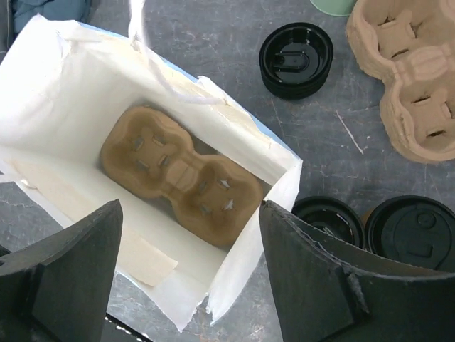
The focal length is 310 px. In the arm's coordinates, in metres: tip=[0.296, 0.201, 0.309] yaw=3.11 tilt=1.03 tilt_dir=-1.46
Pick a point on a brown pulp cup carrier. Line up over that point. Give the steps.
Brown pulp cup carrier: pixel (181, 174)
Going straight down, the gripper lands at: (238, 209)
Error right in the image ≈ -0.069 m
Error up in the image ≈ 0.045 m
Image right, in the arm's axes = (cos(yaw), sin(yaw)) = (cos(3.11), sin(3.11)) = (-1.000, 0.032)
Image up, in the arm's axes = (-sin(yaw), cos(yaw)) = (-0.032, -1.000)
Move = error right · image right + error up · image up = -0.069 · (-1.000, 0.032) + 0.045 · (-0.032, -1.000) = (0.068, -0.047) m
Target = tip + move = (0.296, 0.201) + (0.068, -0.047) = (0.364, 0.154) m
Length of the move = √(0.068² + (-0.047)²) = 0.083 m
Already lined up (within 0.02 m)? 0.083 ≥ 0.02, so no
